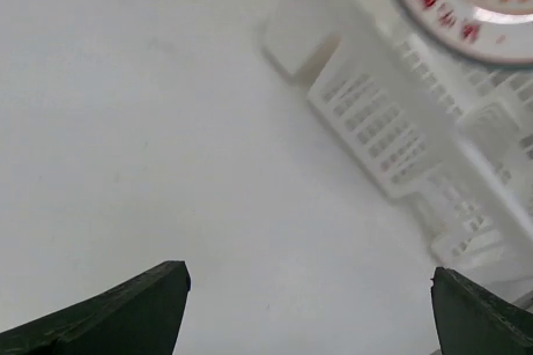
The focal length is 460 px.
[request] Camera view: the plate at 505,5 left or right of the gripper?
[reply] Right, that's it.
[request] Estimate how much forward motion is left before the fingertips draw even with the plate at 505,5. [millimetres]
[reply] It's 223 mm.
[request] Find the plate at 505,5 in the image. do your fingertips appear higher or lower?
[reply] The fingertips are lower in the image.
